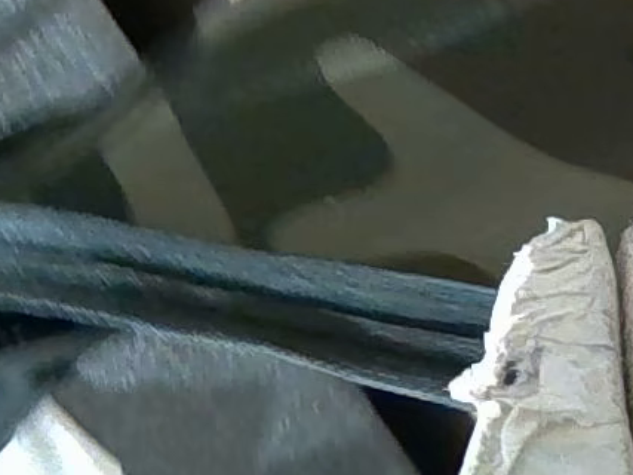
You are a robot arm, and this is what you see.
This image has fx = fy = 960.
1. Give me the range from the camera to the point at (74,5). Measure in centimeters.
75.7 cm
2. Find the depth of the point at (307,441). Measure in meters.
0.922 m
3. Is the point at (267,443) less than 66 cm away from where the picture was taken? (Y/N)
N
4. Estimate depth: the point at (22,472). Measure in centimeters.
76.2 cm
